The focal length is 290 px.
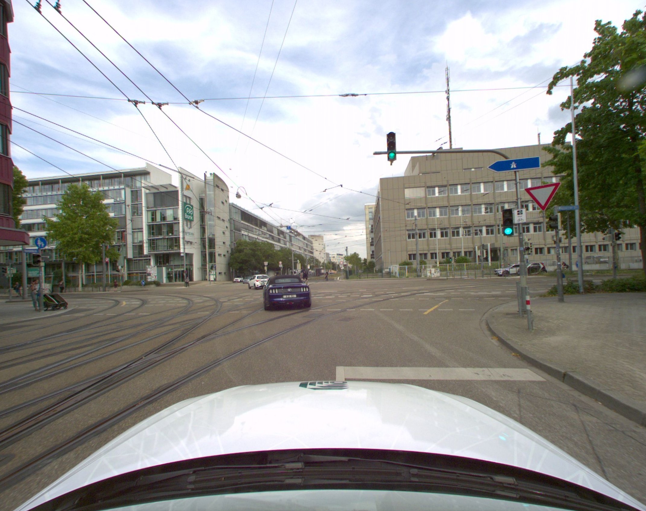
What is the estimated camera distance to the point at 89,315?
39.5 feet

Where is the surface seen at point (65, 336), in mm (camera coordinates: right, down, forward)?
(-6925, 2153, 7707)

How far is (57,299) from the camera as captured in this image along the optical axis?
15877 millimetres

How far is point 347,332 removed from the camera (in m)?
6.90

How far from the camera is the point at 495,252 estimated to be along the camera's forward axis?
6300 centimetres

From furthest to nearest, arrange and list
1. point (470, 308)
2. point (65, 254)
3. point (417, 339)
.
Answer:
point (65, 254), point (470, 308), point (417, 339)

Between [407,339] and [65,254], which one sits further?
[65,254]

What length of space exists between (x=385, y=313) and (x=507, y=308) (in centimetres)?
400

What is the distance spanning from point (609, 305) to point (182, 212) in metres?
67.5

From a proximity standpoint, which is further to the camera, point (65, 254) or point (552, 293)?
point (65, 254)

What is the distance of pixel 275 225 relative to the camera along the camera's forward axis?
92.4 feet

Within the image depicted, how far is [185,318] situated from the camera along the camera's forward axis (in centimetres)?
997

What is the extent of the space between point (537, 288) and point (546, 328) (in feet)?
42.9

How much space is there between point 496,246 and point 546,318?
5291cm

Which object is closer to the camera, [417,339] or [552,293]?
[417,339]

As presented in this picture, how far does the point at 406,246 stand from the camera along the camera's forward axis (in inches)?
2567

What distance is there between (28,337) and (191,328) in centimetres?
412

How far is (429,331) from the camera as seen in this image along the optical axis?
695cm

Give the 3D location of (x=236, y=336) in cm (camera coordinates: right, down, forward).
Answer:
(-200, 186, 669)

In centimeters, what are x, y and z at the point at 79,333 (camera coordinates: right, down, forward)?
(-670, 214, 791)

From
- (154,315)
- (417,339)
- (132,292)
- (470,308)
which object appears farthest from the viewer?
(132,292)

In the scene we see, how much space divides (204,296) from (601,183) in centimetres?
2446

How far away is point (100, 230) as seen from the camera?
4063 centimetres
